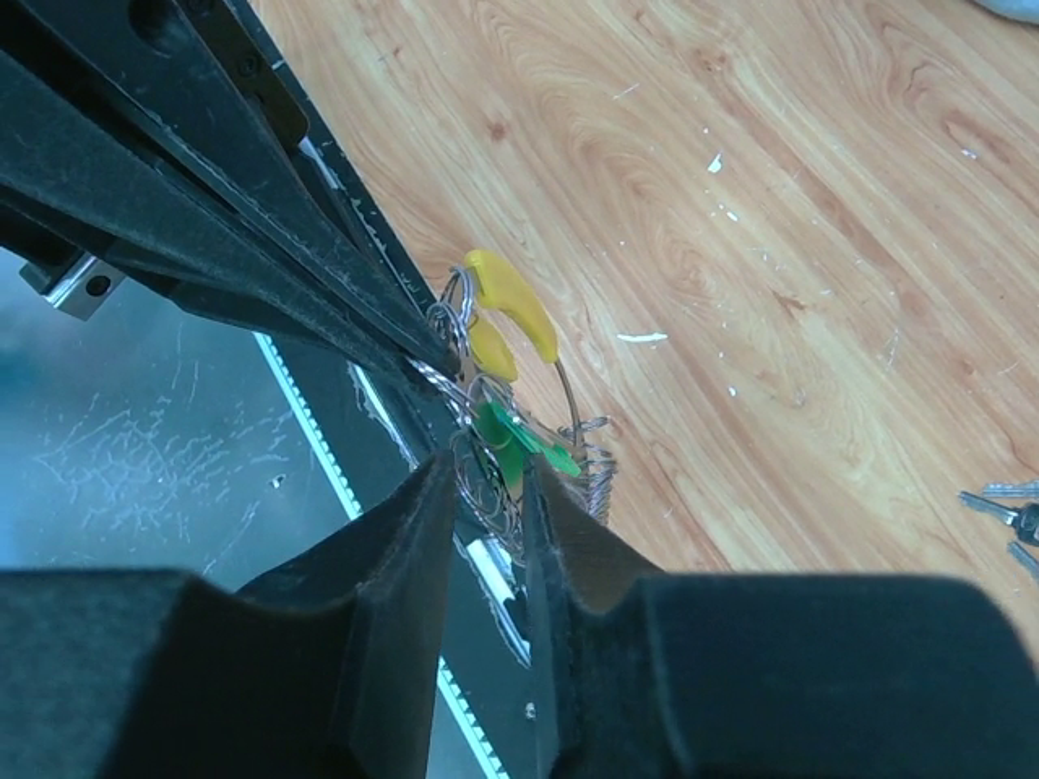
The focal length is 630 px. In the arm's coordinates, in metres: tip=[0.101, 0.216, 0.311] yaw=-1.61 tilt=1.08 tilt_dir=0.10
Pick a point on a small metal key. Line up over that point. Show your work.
Small metal key: pixel (1023, 518)
Going straight down, the gripper lands at: (615, 497)
Gap right in the picture ≈ 0.240 m
Gap up in the picture ≈ -0.014 m
Picture right, in the arm's axes = (cos(yaw), sin(yaw)) = (cos(-1.61), sin(-1.61)) = (-0.039, -0.999)
Picture up, in the arm's axes = (-sin(yaw), cos(yaw)) = (0.999, -0.039)
Move = gap right · picture right + gap up · picture up = 0.240 · (-0.039, -0.999) + (-0.014) · (0.999, -0.039) = (-0.023, -0.239) m
Target = tip + move = (0.101, 0.216) + (-0.023, -0.239) = (0.078, -0.023) m
Length of the move = √((-0.023)² + (-0.239)²) = 0.240 m
Lined up to begin with (within 0.02 m)? 0.240 ≥ 0.02, so no
